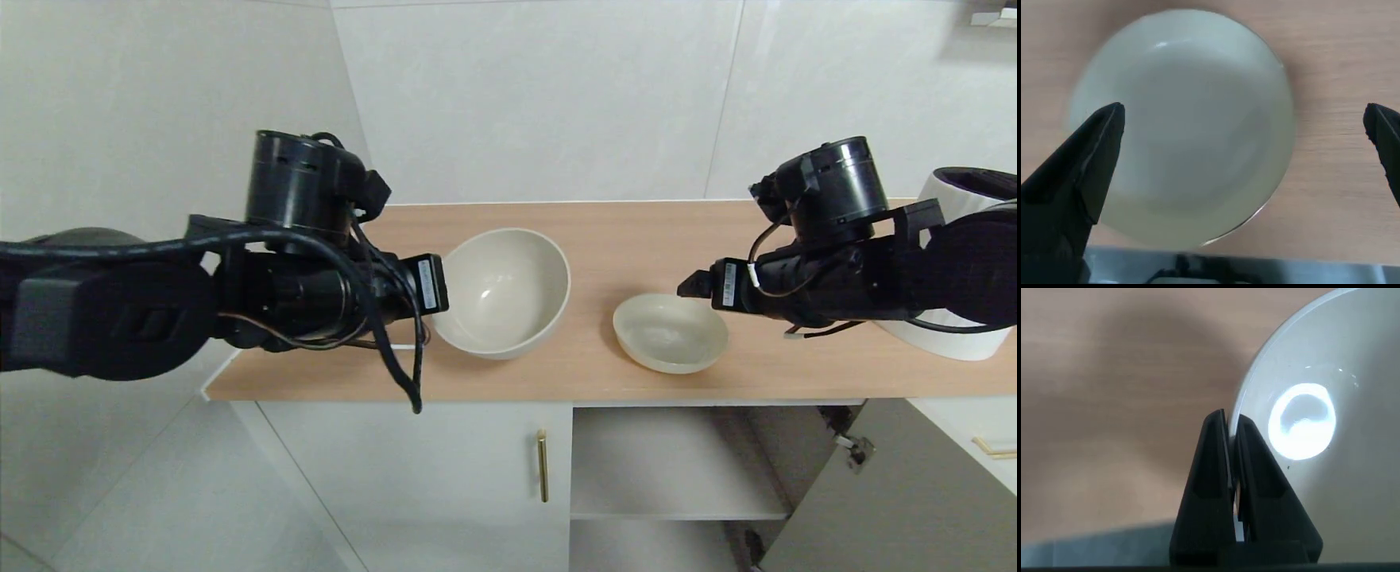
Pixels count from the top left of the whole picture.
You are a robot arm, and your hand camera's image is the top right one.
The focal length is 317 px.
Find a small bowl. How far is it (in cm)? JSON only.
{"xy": [1186, 124], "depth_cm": 21.9}
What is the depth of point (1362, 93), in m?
0.202
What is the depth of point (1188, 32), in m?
0.234
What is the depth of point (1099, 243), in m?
0.211
